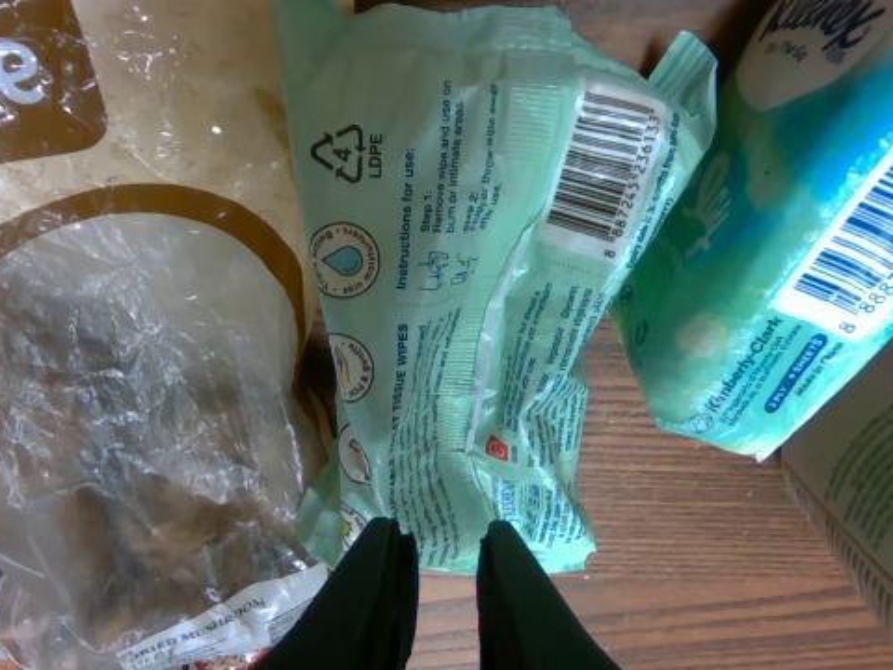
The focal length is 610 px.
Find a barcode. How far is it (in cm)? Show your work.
Location: (616, 127)
Edge pixels: (581, 253), (629, 92)
Apparent size = sqrt((629 - 581)^2 + (253 - 92)^2) = 168 px
Actual size: about 2.6 cm
Distance = focal length * actual size / apparent size = 610 * 2.6 / 168 = 9.4 cm
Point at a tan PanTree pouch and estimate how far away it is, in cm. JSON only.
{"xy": [79, 298], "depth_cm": 11.7}
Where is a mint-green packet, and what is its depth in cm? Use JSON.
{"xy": [497, 157], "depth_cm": 9.5}
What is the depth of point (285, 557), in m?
0.14
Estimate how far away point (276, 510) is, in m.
0.14
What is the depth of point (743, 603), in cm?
20.3
